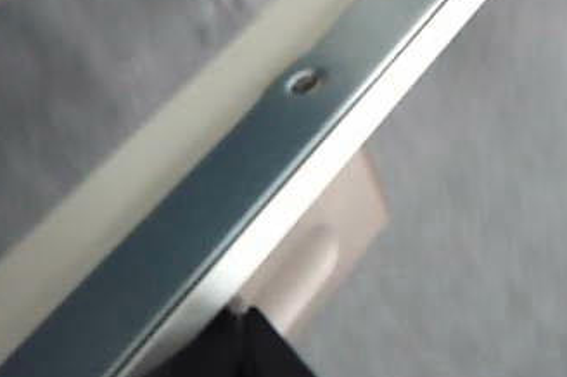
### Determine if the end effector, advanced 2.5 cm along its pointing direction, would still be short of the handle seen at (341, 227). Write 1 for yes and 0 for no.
1

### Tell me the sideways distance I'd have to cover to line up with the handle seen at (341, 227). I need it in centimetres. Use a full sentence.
The left/right gap between the gripper fingers and the handle seen at (341, 227) measures 2.0 cm right.

